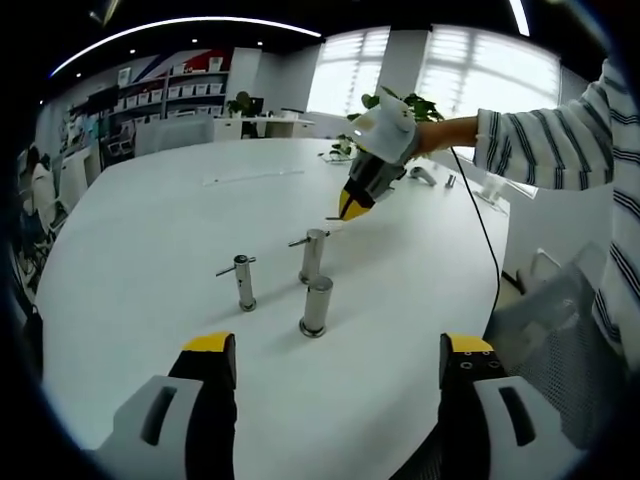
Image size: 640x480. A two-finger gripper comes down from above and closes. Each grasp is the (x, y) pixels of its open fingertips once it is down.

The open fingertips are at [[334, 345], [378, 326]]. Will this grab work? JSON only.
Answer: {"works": false, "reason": "misses"}

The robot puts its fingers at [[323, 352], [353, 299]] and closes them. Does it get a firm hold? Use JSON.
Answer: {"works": false, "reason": "slips"}

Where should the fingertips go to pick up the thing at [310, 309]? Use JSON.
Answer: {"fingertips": [[292, 315], [338, 301]]}

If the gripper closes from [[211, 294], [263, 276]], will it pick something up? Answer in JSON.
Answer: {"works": true}

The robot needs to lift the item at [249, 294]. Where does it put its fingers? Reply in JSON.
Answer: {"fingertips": [[204, 289], [274, 282]]}

